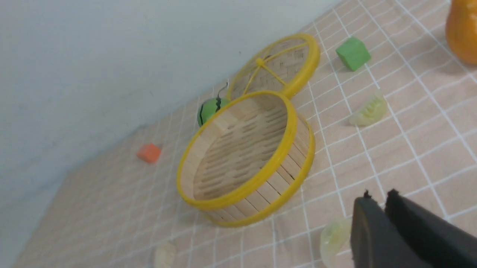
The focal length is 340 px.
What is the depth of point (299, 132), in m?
0.465
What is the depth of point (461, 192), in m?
0.332
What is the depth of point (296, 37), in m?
0.685
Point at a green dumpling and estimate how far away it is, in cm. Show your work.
Position in the image: (332, 238)
Edges: (322, 231), (343, 244)
Apparent size = sqrt((343 - 322)**2 + (244 - 231)**2) = 25 px
Actual size ~ 2.8 cm
Distance from the camera = focal length * actual size / apparent size = 340 * 2.8 / 25 = 38.1 cm
